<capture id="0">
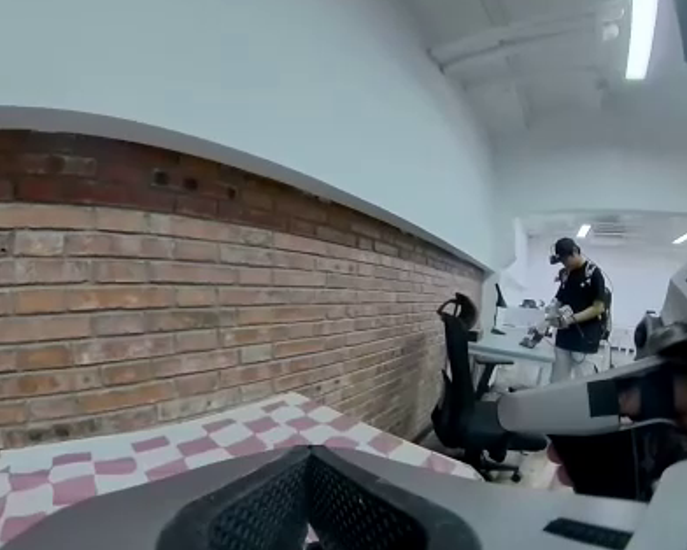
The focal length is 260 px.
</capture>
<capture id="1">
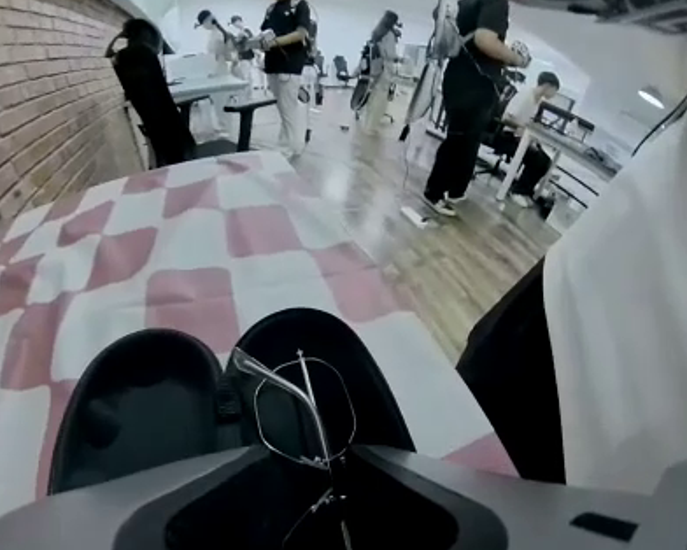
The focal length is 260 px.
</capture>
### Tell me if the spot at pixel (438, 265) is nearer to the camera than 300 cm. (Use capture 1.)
yes

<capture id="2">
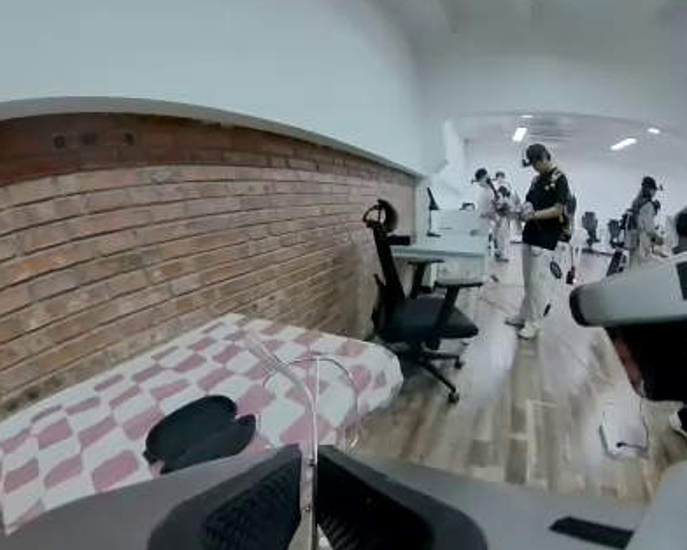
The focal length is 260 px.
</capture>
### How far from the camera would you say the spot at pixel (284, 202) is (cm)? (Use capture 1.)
approximately 28 cm

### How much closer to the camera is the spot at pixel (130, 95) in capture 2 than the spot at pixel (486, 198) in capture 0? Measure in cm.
212 cm

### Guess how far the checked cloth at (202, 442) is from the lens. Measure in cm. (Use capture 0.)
approximately 46 cm

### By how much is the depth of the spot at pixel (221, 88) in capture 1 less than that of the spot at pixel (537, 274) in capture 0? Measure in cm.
213 cm

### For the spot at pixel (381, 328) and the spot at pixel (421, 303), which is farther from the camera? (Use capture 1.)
the spot at pixel (421, 303)

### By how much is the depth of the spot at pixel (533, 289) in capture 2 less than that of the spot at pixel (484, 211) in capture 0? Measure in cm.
36 cm

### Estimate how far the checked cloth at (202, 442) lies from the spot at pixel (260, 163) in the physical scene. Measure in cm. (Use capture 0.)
approximately 69 cm

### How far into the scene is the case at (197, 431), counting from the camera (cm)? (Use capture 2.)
approximately 34 cm

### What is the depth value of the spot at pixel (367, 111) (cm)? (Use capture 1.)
approximately 327 cm

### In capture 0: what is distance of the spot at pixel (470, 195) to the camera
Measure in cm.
approximately 208 cm

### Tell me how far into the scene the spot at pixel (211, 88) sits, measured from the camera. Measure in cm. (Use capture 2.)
approximately 66 cm

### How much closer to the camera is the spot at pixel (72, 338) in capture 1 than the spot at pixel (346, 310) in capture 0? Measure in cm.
94 cm

